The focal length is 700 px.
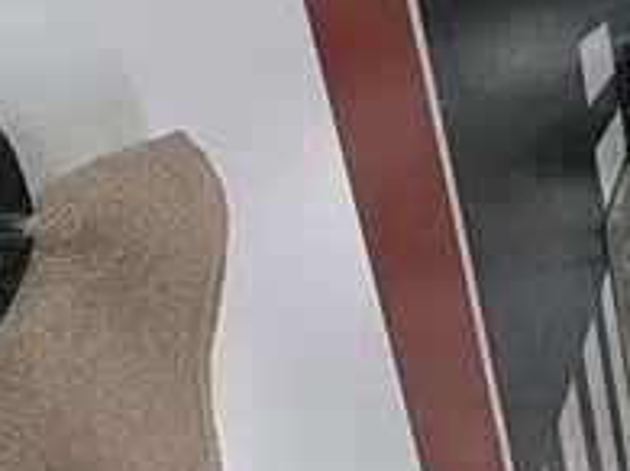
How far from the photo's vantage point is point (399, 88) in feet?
8.906

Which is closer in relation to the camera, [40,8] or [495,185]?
[40,8]

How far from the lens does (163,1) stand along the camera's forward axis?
13.20 inches

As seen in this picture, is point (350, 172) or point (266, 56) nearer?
point (266, 56)

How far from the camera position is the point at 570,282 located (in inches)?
194.84

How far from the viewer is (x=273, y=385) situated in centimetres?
38.9

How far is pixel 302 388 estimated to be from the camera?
1.352ft

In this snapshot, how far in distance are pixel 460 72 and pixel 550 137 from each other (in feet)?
5.779

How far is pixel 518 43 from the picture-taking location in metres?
4.341

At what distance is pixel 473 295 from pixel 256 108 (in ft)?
9.647

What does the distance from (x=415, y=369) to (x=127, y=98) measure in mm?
2411

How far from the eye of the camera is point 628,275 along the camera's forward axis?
680.7cm

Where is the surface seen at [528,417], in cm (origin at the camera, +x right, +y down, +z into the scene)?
(112.5, 97.1, 381.4)

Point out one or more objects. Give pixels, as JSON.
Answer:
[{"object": "brown towel", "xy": [66, 437]}]

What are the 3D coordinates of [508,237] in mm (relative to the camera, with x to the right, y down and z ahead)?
(1009, 7, 3754)

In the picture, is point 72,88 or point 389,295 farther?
point 389,295

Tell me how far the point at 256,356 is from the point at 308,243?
0.280 feet

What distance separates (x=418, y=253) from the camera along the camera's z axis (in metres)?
2.741
